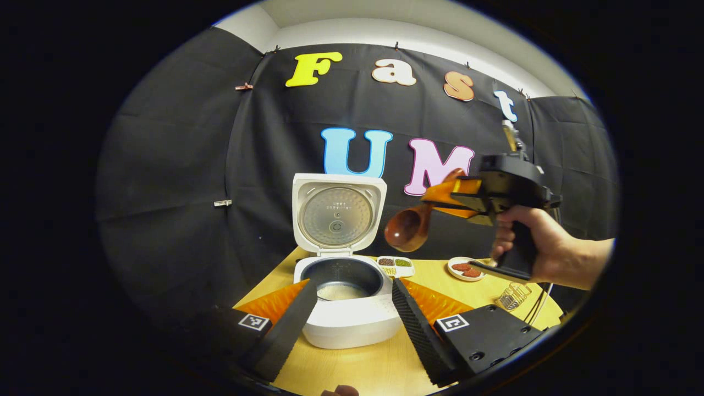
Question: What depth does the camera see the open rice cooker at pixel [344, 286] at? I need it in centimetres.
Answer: About 46.9 cm from the camera.

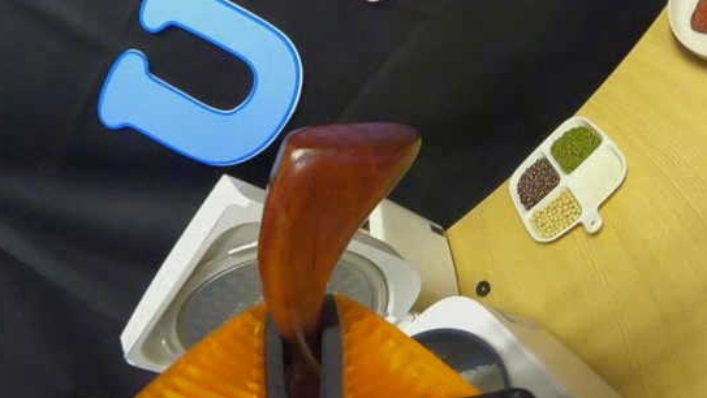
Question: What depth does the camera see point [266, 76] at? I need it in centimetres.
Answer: About 56.9 cm from the camera.

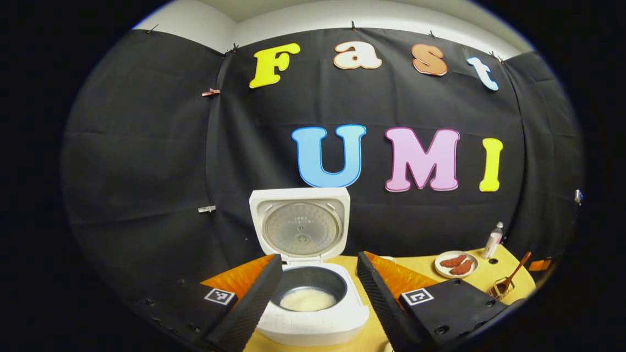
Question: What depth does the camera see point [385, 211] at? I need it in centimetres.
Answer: About 70.5 cm from the camera.

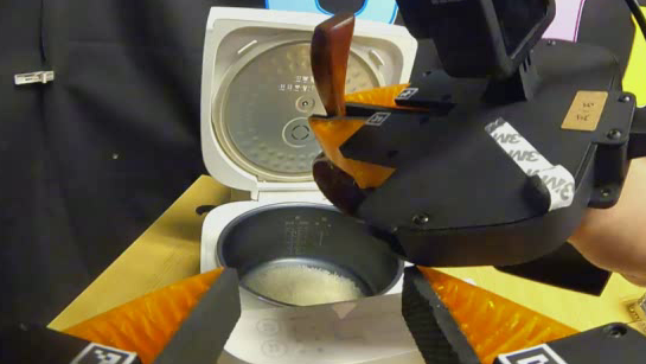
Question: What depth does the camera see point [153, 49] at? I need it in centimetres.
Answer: About 71.7 cm from the camera.

